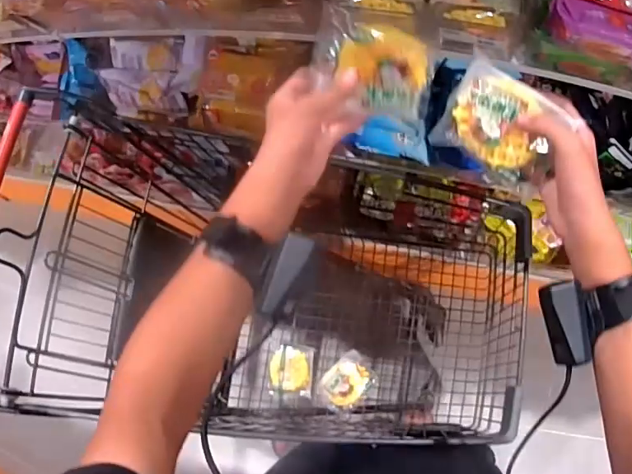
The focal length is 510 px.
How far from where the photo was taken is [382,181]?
3.071ft

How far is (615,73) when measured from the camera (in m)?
0.512

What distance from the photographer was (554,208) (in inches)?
16.02

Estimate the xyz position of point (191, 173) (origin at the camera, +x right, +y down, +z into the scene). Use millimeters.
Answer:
(-238, -123, 949)

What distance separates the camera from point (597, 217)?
35.5 centimetres

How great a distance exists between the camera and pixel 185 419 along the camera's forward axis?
0.354m

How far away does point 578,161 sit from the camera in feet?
1.162

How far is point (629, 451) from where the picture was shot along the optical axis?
31.7cm

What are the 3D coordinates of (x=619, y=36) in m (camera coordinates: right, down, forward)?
(0.328, -0.218, 0.446)

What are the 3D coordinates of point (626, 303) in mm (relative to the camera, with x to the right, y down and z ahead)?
(247, 50, 346)

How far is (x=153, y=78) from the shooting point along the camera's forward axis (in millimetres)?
854

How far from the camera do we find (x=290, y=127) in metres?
0.431
